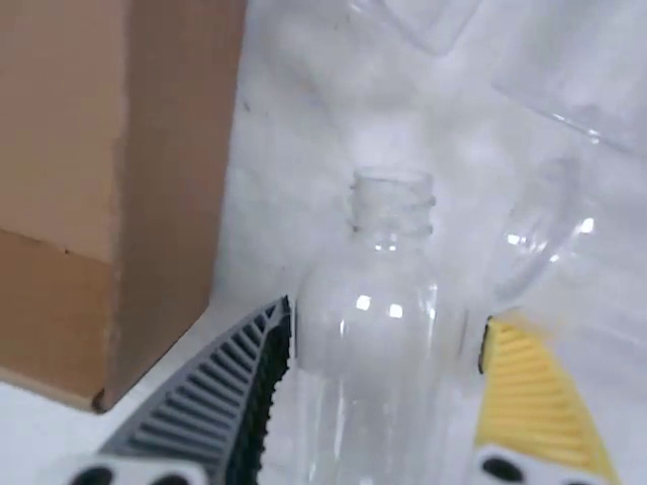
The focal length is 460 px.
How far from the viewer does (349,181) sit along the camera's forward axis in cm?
13.2

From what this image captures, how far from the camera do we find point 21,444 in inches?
8.25

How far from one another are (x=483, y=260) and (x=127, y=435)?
9.8 cm

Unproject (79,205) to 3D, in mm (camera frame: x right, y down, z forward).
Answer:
(-84, -13, 157)

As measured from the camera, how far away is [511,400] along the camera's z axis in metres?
0.093

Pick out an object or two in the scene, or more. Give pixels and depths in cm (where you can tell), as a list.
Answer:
- clear bottle (376, 395)
- cardboard box (122, 152): 8.5 cm

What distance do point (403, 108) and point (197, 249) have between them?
70 millimetres

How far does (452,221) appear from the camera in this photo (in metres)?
0.128

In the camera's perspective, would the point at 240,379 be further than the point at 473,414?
No

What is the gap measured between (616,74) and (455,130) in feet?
0.126

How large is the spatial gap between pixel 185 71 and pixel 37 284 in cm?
8.7

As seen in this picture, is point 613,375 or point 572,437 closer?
point 572,437

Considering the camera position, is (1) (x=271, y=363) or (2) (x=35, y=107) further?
(2) (x=35, y=107)

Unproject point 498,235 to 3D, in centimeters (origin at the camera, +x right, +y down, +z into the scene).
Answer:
(4.8, -0.2, 12.6)

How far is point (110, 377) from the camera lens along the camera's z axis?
0.338 ft

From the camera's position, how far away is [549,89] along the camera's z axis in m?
0.113

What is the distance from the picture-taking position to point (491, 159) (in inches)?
4.75

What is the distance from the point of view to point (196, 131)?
112 mm
